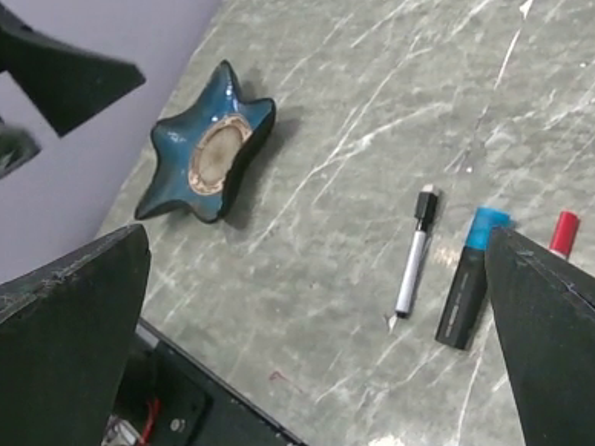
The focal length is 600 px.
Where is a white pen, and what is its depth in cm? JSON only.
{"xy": [427, 201], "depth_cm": 49.5}
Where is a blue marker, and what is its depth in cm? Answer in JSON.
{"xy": [468, 290], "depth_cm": 43.5}
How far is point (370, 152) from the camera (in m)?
0.57
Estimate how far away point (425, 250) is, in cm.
49.1
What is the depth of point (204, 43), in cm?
86.4
